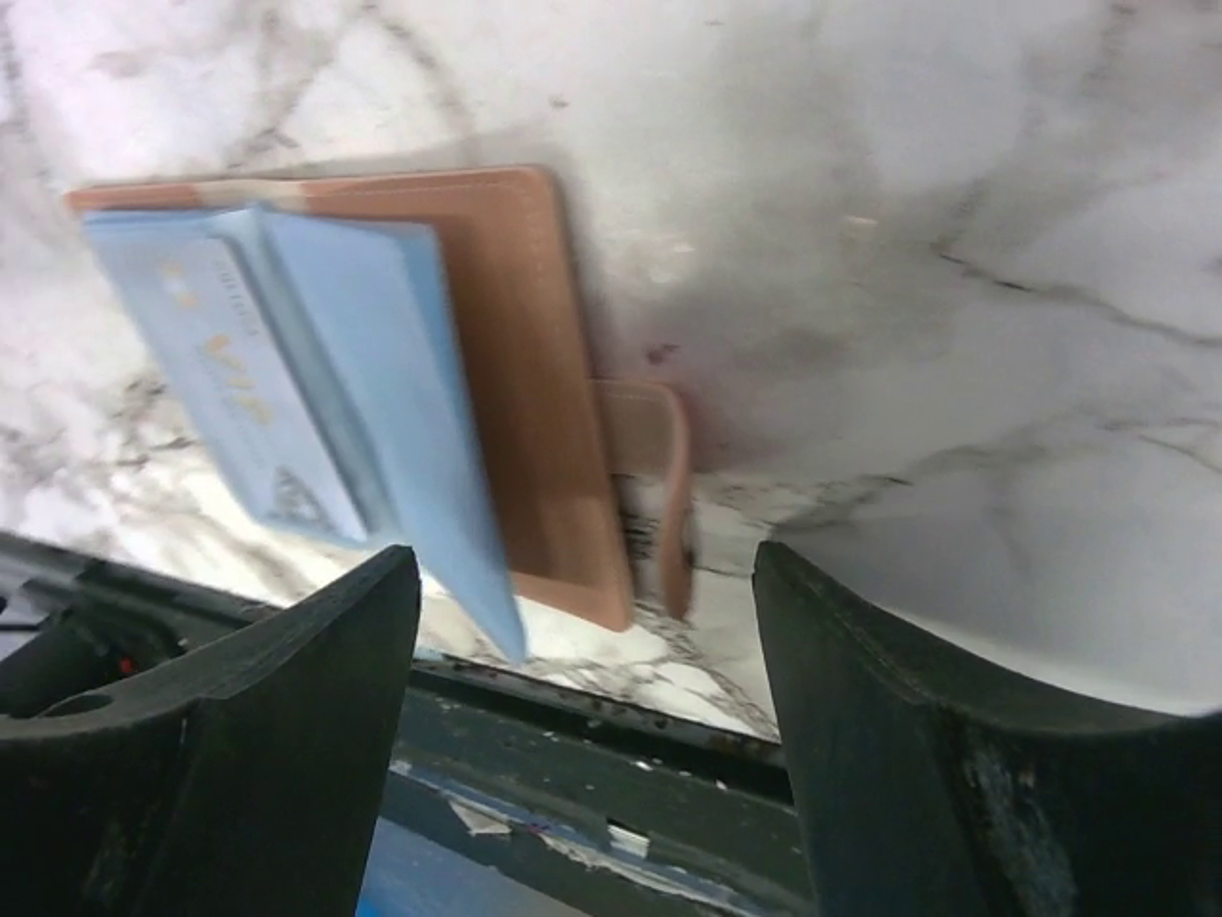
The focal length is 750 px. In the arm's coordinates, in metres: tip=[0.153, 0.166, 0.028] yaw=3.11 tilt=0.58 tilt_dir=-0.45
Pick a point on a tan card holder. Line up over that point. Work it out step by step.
Tan card holder: pixel (558, 434)
Spot straight below the gripper: (633, 506)
Offset right in the picture ~ -0.015 m
Offset up in the picture ~ 0.016 m
Picture right, in the arm's axes = (cos(yaw), sin(yaw)) = (cos(3.11), sin(3.11)) = (-1.000, 0.032)
Picture up, in the arm's axes = (-sin(yaw), cos(yaw)) = (-0.032, -1.000)
Move = offset right * picture right + offset up * picture up = -0.015 * (-1.000, 0.032) + 0.016 * (-0.032, -1.000) = (0.014, -0.016) m
Goal = tip + move = (0.153, 0.166) + (0.014, -0.016) = (0.167, 0.150) m
Distance to move = sqrt(0.014**2 + (-0.016)**2) = 0.021 m
Lined up before the move (within 0.02 m)? 0.021 >= 0.02, so no
